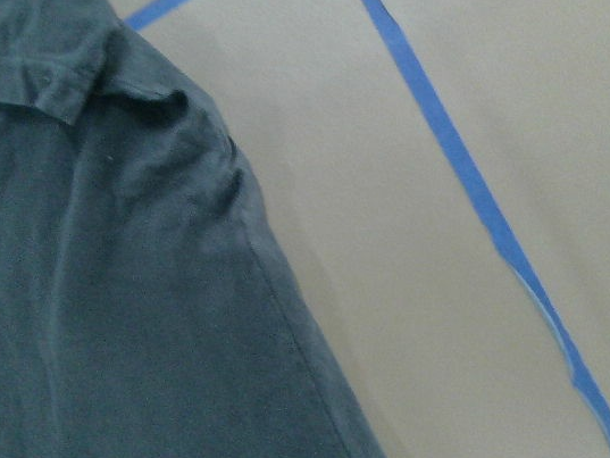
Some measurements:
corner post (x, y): Not in frame
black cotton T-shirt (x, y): (94,327)
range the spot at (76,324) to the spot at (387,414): 15.5 cm
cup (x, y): Cup not found
